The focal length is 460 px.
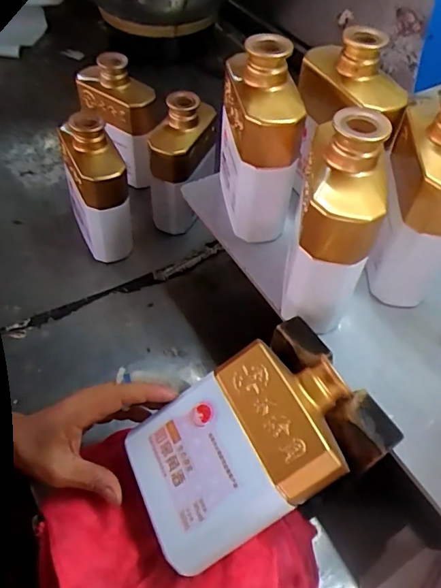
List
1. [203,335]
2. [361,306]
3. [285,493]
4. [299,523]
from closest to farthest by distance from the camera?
[285,493] → [299,523] → [361,306] → [203,335]

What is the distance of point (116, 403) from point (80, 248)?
33.8 centimetres

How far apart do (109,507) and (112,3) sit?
3.034ft

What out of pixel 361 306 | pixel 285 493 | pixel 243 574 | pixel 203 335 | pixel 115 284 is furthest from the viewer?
pixel 115 284

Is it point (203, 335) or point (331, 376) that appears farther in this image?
point (203, 335)

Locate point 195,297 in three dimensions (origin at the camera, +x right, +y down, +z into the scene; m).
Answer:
(-0.031, 0.004, 0.574)

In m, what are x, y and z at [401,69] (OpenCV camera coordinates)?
(0.290, -0.361, 0.746)

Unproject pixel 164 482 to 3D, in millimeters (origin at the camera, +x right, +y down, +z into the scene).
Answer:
(-41, 137, 339)

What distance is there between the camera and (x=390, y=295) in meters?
0.421

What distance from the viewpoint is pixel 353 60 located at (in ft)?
1.299

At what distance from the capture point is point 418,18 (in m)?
0.646

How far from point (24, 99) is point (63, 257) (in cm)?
51.4

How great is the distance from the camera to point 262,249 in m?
0.466

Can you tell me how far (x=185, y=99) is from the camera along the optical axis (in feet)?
1.833

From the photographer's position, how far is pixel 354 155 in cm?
31.4

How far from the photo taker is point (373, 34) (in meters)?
0.388

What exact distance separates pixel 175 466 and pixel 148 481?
0.083 ft

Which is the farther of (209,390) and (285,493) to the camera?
(209,390)

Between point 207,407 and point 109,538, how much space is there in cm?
12.2

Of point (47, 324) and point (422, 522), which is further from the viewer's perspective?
point (47, 324)

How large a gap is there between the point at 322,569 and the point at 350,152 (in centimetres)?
33.8

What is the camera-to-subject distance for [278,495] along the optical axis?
0.309m

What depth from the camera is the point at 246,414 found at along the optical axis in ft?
1.094
